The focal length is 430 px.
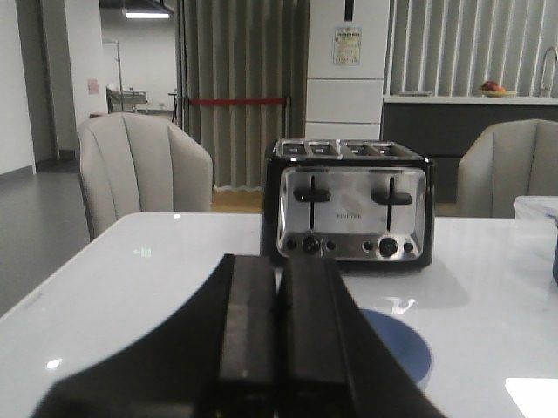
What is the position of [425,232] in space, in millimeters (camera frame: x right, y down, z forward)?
(215, 63, 635)

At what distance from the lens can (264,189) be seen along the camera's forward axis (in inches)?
25.45

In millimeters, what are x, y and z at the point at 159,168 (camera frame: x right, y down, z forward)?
(-437, -77, 1564)

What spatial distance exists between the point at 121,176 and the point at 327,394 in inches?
57.91

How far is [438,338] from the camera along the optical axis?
492mm

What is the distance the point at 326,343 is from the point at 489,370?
441 millimetres

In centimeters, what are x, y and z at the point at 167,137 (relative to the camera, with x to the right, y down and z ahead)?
(-41.9, -19.7, 160.3)

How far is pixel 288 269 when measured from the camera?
11.0cm

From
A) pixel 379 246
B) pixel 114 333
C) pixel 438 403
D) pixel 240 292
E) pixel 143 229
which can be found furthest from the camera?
pixel 143 229

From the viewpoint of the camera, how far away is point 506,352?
46.7 cm

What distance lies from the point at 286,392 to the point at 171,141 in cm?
159.7

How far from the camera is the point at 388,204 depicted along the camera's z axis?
2.038 feet

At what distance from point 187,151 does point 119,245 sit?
2.903 ft

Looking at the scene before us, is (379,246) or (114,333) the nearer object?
(114,333)

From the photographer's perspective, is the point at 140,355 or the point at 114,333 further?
the point at 114,333

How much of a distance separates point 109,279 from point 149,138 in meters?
1.001

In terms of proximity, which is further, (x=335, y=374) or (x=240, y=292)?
(x=240, y=292)

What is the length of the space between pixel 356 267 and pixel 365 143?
25.1 cm

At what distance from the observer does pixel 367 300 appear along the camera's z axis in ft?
1.885

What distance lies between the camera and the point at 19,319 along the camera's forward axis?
1.688 ft

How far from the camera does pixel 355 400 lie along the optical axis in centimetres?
6.6

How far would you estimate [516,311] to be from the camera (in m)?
0.552

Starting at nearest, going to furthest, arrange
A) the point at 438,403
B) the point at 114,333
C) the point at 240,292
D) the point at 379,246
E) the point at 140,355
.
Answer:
1. the point at 140,355
2. the point at 240,292
3. the point at 438,403
4. the point at 114,333
5. the point at 379,246
